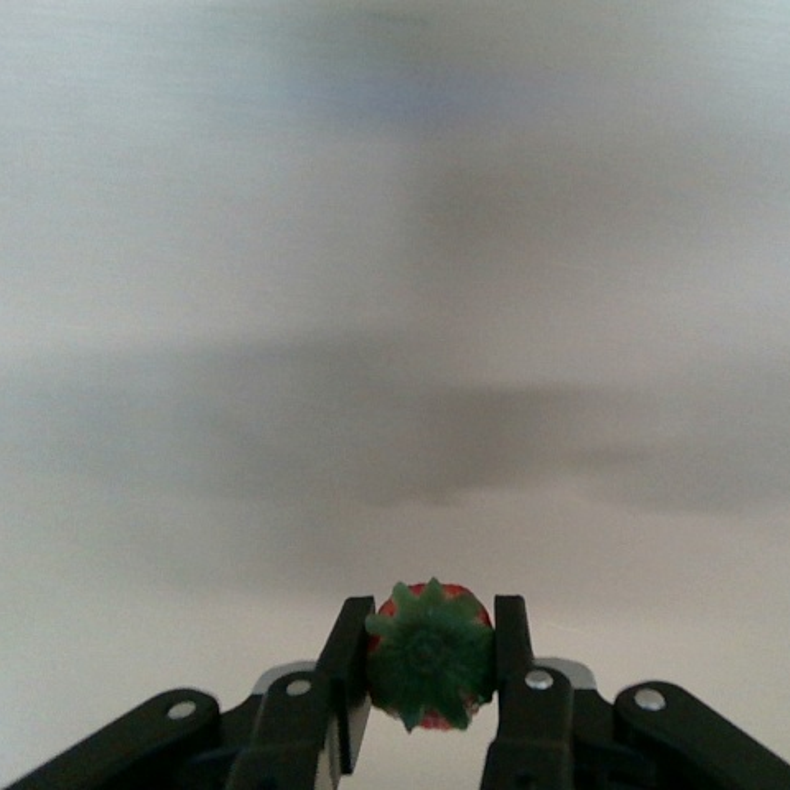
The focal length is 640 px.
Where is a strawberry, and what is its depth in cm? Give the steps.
Position in the image: (430, 654)
Endpoints: (428, 583), (432, 728)
Size in the image = √((432 - 428)² + (728 - 583)²) = 145 px
Real size ≈ 3.0 cm
Depth = focal length · real size / size in the image = 640 · 3.0 / 145 = 13.2 cm
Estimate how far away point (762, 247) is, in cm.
16.6
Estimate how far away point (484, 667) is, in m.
0.138
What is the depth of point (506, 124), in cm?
16.2
